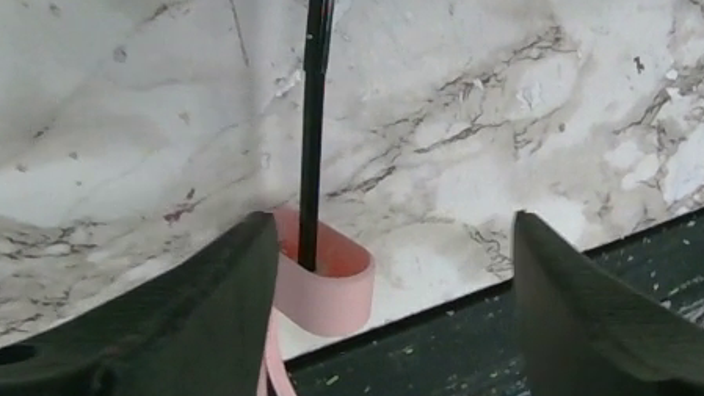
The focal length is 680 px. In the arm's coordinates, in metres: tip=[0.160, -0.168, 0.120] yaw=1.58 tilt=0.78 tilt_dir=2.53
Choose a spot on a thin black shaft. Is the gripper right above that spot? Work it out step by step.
Thin black shaft: at (311, 185)
Spot straight below the gripper: (247, 122)
Gap right in the picture: about 0.011 m
Gap up in the picture: about -0.016 m
Picture right, in the arm's axes = (cos(yaw), sin(yaw)) = (cos(1.58), sin(1.58)) = (-0.009, 1.000)
Picture up, in the arm's axes = (-sin(yaw), cos(yaw)) = (-1.000, -0.009)
Move = gap right * picture right + gap up * picture up = 0.011 * (-0.009, 1.000) + (-0.016) * (-1.000, -0.009) = (0.016, 0.011) m
Target = tip + move = (0.160, -0.168) + (0.016, 0.011) = (0.176, -0.157) m
Distance to move = sqrt(0.016^2 + 0.011^2) = 0.019 m
Lined up (within 0.02 m)? 0.019 < 0.02, so yes
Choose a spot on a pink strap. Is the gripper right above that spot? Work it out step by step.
Pink strap: at (325, 299)
Spot straight below the gripper: (247, 122)
Gap right in the picture: about 0.007 m
Gap up in the picture: about -0.048 m
Picture right, in the arm's axes = (cos(yaw), sin(yaw)) = (cos(1.58), sin(1.58)) = (-0.009, 1.000)
Picture up, in the arm's axes = (-sin(yaw), cos(yaw)) = (-1.000, -0.009)
Move = gap right * picture right + gap up * picture up = 0.007 * (-0.009, 1.000) + (-0.048) * (-1.000, -0.009) = (0.048, 0.007) m
Target = tip + move = (0.160, -0.168) + (0.048, 0.007) = (0.208, -0.161) m
Distance to move = sqrt(0.048^2 + 0.007^2) = 0.049 m
Lined up (within 0.02 m)? 0.049 >= 0.02, so no
